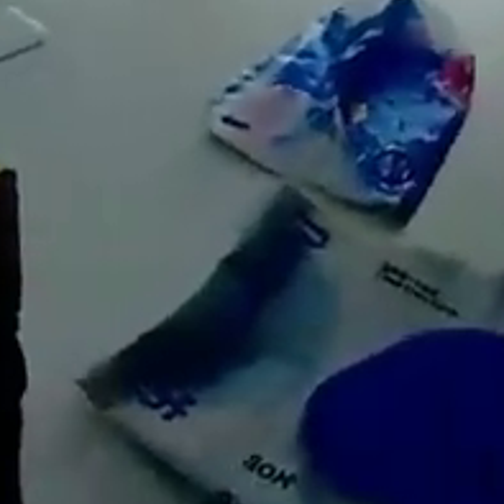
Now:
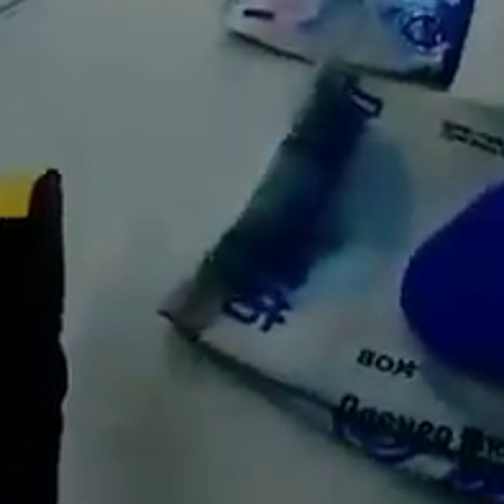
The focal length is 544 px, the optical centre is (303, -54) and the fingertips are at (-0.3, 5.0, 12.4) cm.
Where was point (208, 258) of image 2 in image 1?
[130, 347]
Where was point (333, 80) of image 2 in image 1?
[286, 208]
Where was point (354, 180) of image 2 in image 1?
[283, 304]
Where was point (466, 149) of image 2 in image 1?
[399, 293]
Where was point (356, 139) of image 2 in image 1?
[297, 265]
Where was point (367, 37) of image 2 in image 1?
[334, 164]
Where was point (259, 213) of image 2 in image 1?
[184, 319]
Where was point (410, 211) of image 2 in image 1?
[331, 342]
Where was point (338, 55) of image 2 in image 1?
[306, 174]
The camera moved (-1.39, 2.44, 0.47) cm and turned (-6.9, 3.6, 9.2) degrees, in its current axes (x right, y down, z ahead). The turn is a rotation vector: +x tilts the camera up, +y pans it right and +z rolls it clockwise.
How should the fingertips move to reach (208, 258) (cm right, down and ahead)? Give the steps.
In image 1: (130, 347)
Lens distortion: too large to triangulate
Depth by eye: about 11.8 cm
Right of the camera: about -2.4 cm
Down from the camera: about 7.8 cm
Offset = (right, down, depth) - fingertips = (-2.4, 7.8, 11.8) - (-0.3, 5.0, 12.4) = (-2.1, 2.8, -0.6) cm
If I closed now, would that point be between the fingertips? no
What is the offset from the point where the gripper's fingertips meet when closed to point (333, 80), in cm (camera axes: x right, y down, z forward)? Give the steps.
In image 1: (286, 208)
Lens distortion: too large to triangulate
Depth by eye: about 17.0 cm
Right of the camera = (x - centre x) * depth / focal length = (333 - 303) * 17.0 / 544 = 0.9 cm
Down from the camera = (y - centre y) * depth / focal length = (80 - (-54)) * 17.0 / 544 = 4.2 cm
Offset = (right, down, depth) - fingertips = (0.9, 4.2, 17.0) - (-0.3, 5.0, 12.4) = (1.2, -0.8, 4.6) cm
If I closed now, would that point be between the fingertips? no
